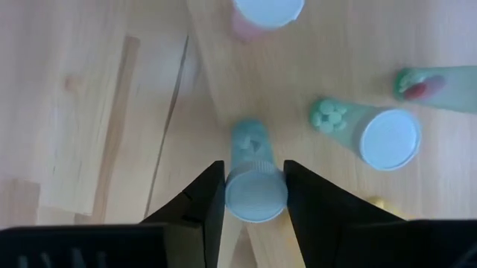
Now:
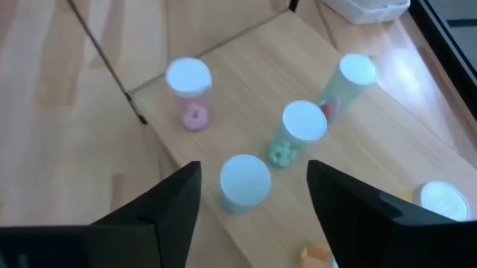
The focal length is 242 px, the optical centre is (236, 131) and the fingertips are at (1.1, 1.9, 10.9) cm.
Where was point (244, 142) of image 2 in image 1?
[295, 79]
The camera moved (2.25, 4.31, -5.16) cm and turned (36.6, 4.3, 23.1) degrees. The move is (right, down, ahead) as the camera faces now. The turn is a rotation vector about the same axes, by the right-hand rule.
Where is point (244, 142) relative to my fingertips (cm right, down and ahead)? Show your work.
In image 1: (295, 79)
Lens distortion: small
Corrected for the turn = (295, 79) rotated by (-36.6, -4.3, -23.1) degrees = (285, 219)
Disparity in y = 219 - 142 = 77 px
Pixels from centre = 219 - 131 = 88 px
Depth = (focal length * move down - pixels from centre * move ahead) / disparity = (242 * 4.31 - 88 * (-5.16)) / 77 = (1043.02 - (-454.08)) / 77 = 1497.1 / 77 = 19.4 cm
Right of the camera = (x - centre x) * depth / focal length = (244 - 236) * 19.4 / 242 = 0.6 cm
Down from the camera = (y - centre y) * depth / focal length = (142 - 131) * 19.4 / 242 = 0.9 cm
From the fingertips = (right, down, depth) - fingertips = (0.6, 0.9, 19.4) - (1.1, 1.9, 10.9) = (-0.5, -1.0, 8.5) cm
Between the fingers? no
